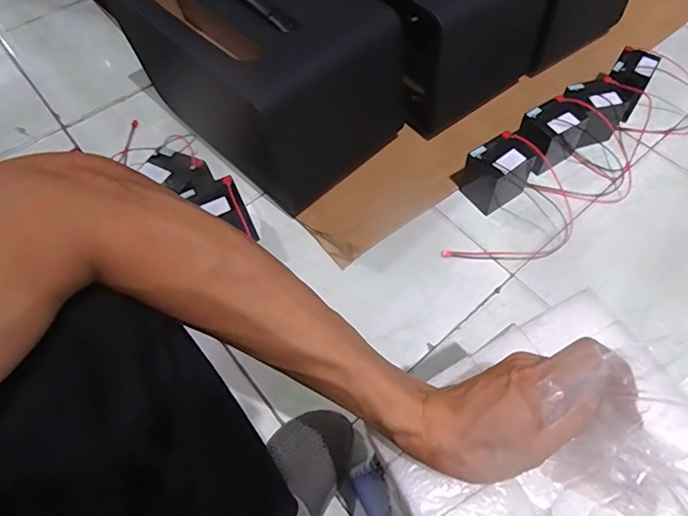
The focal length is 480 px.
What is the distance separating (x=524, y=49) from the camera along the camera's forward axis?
847 mm

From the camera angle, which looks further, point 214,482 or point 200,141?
point 200,141

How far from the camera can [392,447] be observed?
0.345 metres

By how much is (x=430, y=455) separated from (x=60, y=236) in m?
0.231

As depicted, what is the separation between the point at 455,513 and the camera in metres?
0.321

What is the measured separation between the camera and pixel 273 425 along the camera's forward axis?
682 millimetres

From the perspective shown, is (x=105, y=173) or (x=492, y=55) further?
(x=492, y=55)

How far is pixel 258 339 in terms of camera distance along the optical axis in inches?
11.31

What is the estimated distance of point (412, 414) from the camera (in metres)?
0.301

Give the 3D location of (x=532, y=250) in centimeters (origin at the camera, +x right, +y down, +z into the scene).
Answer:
(31.0, -1.2, 76.5)

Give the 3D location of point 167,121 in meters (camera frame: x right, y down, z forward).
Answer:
(-0.345, -0.273, 0.978)

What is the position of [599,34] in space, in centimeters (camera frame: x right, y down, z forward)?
(54.7, -47.8, 95.5)

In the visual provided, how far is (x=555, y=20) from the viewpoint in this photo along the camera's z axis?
2.692 ft

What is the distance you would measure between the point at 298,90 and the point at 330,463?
492 mm

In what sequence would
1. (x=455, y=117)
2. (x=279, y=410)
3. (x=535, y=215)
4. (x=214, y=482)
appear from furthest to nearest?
(x=455, y=117) → (x=535, y=215) → (x=279, y=410) → (x=214, y=482)

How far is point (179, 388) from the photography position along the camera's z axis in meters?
0.322

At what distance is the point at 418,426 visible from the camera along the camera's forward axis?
0.300m

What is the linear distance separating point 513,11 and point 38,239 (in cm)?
77.7

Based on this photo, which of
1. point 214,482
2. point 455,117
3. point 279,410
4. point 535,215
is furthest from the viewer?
point 455,117

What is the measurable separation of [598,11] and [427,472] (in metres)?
0.940

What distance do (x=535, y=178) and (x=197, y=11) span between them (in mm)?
623

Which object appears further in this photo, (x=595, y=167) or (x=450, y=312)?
(x=595, y=167)

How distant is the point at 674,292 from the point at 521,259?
0.232 meters
